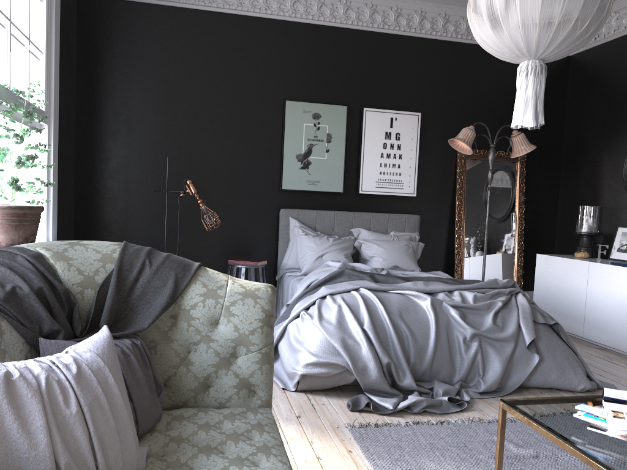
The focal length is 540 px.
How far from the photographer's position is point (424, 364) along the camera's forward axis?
399cm

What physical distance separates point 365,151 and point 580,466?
14.9 ft

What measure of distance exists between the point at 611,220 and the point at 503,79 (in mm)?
2241

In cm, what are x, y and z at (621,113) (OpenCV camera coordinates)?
(362, -156, 638)

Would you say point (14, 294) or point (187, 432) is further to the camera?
point (187, 432)

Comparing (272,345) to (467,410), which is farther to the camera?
(467,410)

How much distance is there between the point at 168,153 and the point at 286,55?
1.82m

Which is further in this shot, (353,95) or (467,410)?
(353,95)

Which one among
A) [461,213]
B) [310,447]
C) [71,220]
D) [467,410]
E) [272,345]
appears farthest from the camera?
[461,213]

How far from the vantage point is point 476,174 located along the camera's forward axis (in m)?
7.07

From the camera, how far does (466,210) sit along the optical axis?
7.03m

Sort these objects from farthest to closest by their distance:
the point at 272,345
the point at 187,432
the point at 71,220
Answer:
the point at 71,220 → the point at 272,345 → the point at 187,432

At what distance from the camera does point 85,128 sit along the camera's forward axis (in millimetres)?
6040

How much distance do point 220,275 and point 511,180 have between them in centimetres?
560

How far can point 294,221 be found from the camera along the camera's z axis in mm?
6396

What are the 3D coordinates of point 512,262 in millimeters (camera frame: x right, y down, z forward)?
(2626, 217, 7176)

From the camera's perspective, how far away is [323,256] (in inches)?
236

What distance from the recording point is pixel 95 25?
598 centimetres

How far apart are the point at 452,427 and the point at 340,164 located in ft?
12.9

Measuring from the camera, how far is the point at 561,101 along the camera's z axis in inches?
288

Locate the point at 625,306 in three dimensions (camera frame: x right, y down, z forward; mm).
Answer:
(3107, 608, 5407)

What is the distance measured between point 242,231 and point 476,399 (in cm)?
352

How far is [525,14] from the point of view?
287cm
